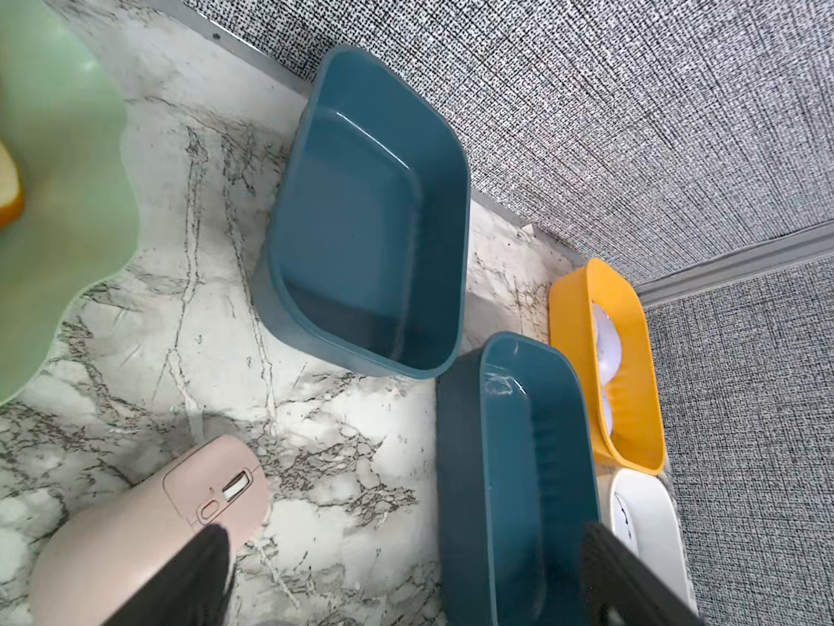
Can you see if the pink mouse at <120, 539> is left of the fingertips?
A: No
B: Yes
B
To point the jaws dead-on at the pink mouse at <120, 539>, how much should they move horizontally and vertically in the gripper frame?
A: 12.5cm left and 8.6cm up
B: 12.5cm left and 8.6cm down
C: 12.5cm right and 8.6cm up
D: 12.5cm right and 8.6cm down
B
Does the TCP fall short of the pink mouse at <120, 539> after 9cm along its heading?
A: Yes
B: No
B
